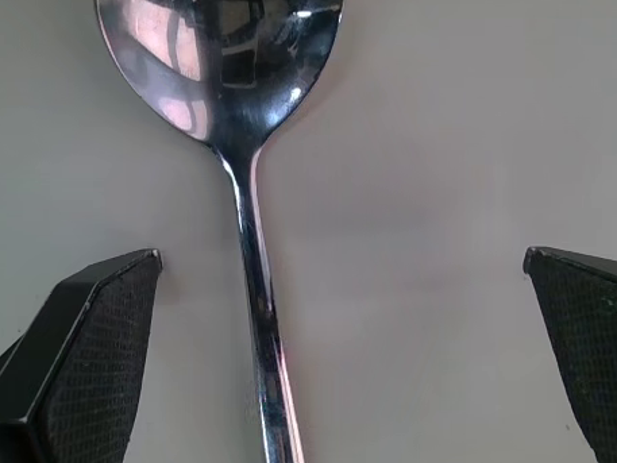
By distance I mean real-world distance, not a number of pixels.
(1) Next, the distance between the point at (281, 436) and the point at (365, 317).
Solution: 2.9 centimetres
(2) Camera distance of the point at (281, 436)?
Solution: 10.4 centimetres
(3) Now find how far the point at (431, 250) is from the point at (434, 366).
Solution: 2.5 centimetres
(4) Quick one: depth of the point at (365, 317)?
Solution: 11.3 centimetres
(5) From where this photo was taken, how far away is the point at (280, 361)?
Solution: 10.6 centimetres
